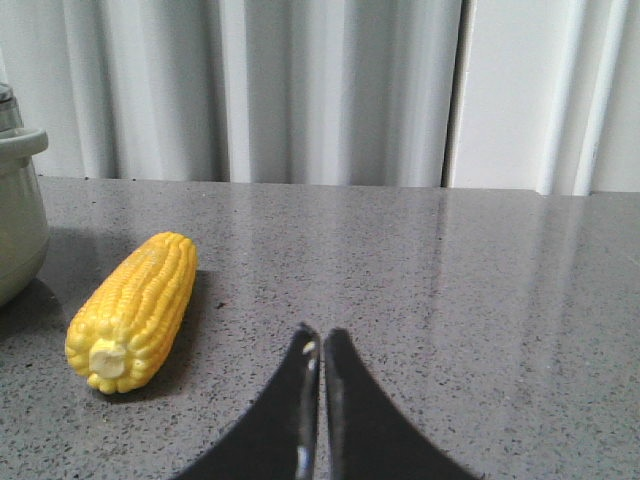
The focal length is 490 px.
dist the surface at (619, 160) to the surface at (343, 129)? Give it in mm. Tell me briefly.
Looks like 363 millimeters.
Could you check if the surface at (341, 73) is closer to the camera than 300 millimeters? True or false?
false
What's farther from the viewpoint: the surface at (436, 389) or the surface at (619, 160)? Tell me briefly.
The surface at (619, 160) lies farther out.
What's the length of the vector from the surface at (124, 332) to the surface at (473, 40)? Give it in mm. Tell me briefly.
Just about 533 millimeters.
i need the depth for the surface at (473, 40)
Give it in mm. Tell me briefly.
Roughly 600 millimeters.
